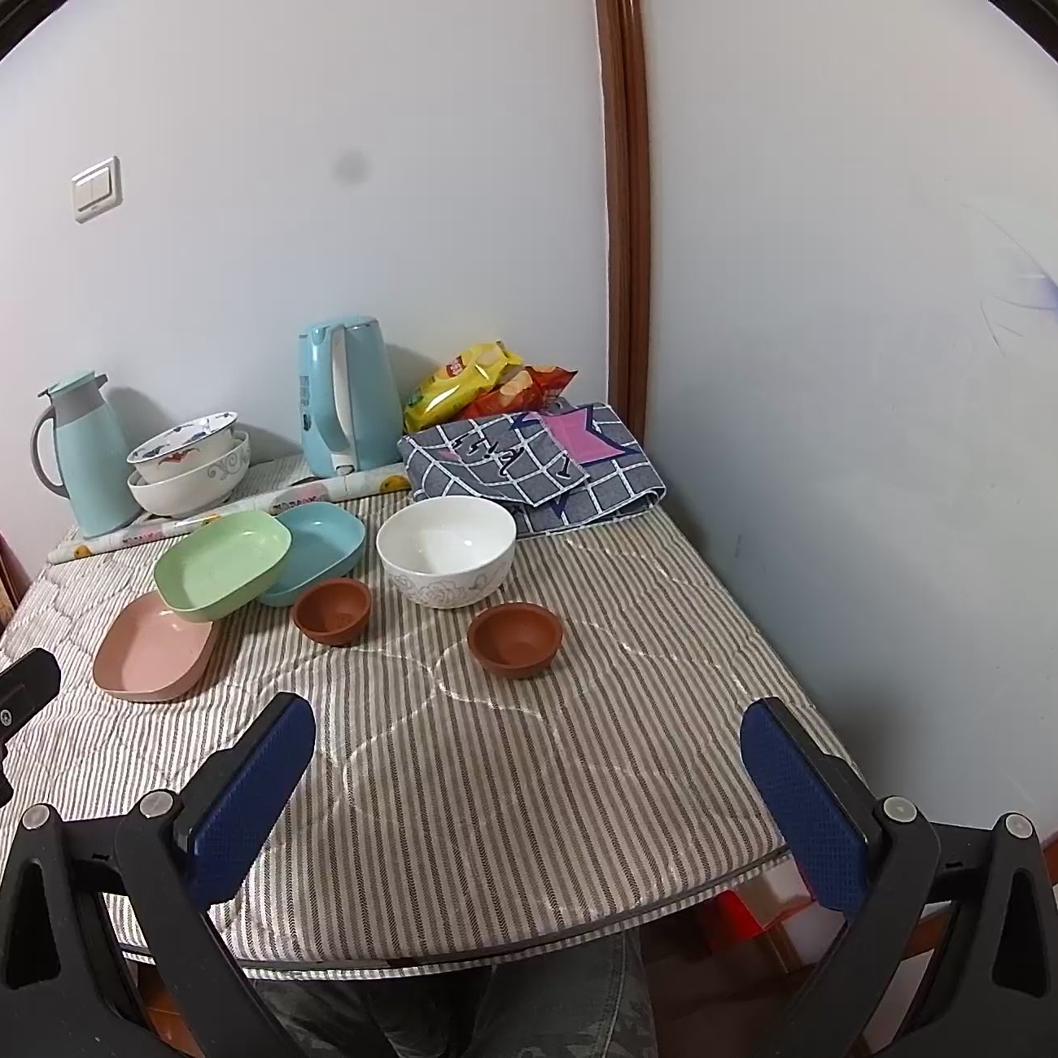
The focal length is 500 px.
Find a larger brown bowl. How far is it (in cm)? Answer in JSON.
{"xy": [516, 640], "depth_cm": 39.6}
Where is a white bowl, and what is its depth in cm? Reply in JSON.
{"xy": [448, 548], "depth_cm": 47.5}
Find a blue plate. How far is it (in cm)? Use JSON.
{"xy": [325, 548], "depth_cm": 50.9}
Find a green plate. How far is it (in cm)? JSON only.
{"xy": [231, 560], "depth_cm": 44.7}
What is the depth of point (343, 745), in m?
0.325
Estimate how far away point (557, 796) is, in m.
0.300
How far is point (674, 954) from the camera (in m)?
0.701
